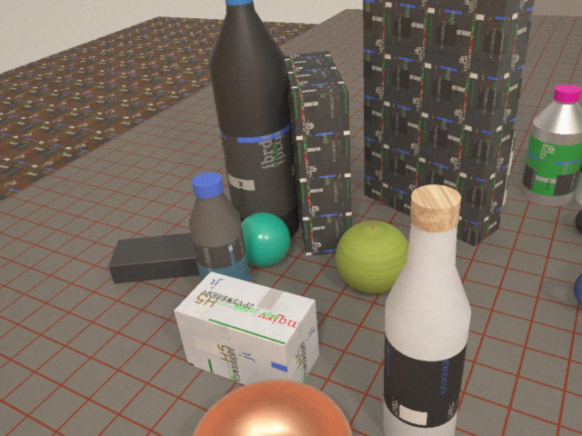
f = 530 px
Query: What is the true 3D distance from the ball located at x=265, y=239 to the bottle located at x=426, y=323?
[A] 0.295 m
[B] 0.170 m
Result: [A]
Query: What is the true 3D distance from point x=221, y=112 to the box located at x=320, y=149?
[A] 0.070 m
[B] 0.125 m
Result: [B]
Query: What is the true 3D distance from point x=326, y=53 to point x=536, y=368?
[A] 0.438 m
[B] 0.193 m
[C] 0.290 m
[D] 0.128 m
Result: [A]
Query: What is the true 3D distance from point x=97, y=229 to point x=301, y=177?
[A] 2.761 m
[B] 0.336 m
[C] 1.369 m
[D] 0.679 m
Result: [B]
Query: What is the true 3D distance from point x=198, y=124 to point x=306, y=230?
[A] 1.739 m
[B] 0.763 m
[C] 1.152 m
[D] 0.506 m
Result: [D]
